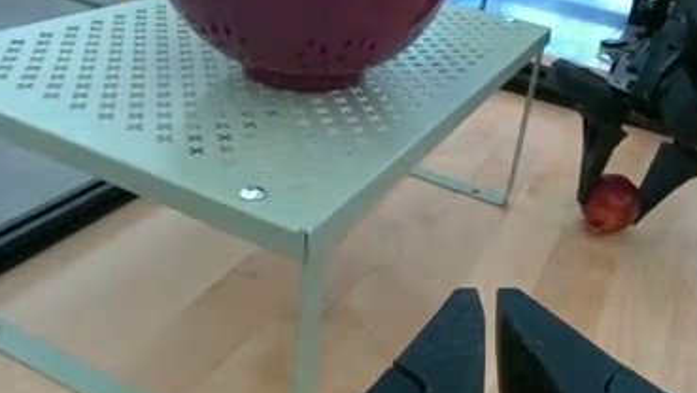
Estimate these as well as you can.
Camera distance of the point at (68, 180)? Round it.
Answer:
The point at (68, 180) sits about 80 inches away.
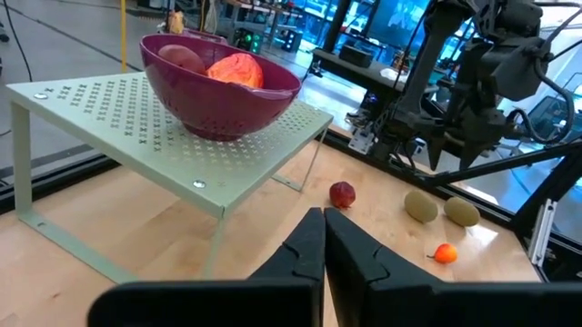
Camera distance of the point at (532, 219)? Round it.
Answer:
The point at (532, 219) sits about 26 inches away.
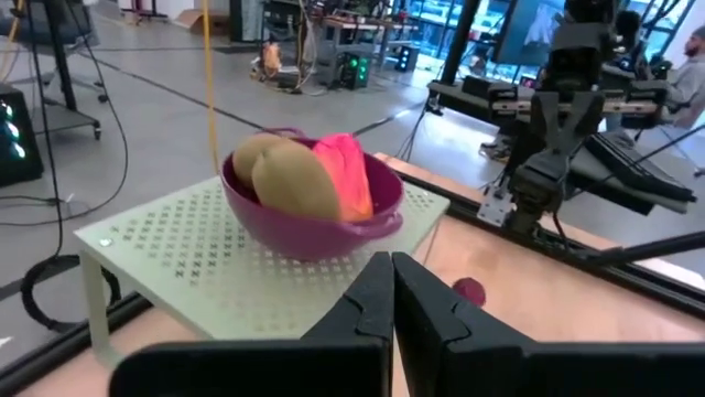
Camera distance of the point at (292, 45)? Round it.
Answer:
The point at (292, 45) sits about 193 inches away.
